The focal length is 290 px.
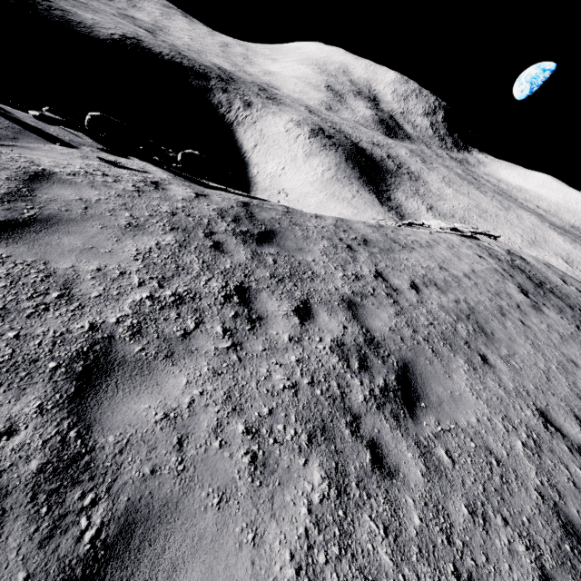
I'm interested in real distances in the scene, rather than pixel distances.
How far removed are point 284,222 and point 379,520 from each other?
6429 mm

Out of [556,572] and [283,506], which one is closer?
[283,506]

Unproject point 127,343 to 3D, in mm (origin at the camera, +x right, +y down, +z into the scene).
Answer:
(-1744, 568, 3109)

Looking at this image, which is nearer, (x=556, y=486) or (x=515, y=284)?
(x=556, y=486)

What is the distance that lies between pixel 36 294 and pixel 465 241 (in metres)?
19.6

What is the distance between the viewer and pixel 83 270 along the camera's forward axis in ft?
12.0

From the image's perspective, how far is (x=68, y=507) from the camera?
1.99m

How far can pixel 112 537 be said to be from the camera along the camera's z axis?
77.2 inches

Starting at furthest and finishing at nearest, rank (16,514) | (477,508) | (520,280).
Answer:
1. (520,280)
2. (477,508)
3. (16,514)

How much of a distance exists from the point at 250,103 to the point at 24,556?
94437 mm

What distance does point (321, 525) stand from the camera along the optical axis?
2510mm

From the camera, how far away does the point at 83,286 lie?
3.47 m

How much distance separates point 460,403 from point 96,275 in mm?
5564

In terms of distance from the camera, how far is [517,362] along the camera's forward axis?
6512 millimetres

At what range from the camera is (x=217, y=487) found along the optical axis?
7.95 feet

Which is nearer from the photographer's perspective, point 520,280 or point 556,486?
point 556,486

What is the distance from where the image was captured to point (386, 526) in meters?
2.71

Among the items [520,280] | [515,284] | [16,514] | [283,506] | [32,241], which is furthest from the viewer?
[520,280]

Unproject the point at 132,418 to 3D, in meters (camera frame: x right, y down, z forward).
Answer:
(-1.40, 1.13, 2.57)

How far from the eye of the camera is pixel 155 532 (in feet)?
6.77

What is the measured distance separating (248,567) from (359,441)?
1.64 metres

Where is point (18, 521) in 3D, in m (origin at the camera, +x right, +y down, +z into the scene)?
(-1.73, 1.47, 1.85)

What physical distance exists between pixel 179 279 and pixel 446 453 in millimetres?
4259
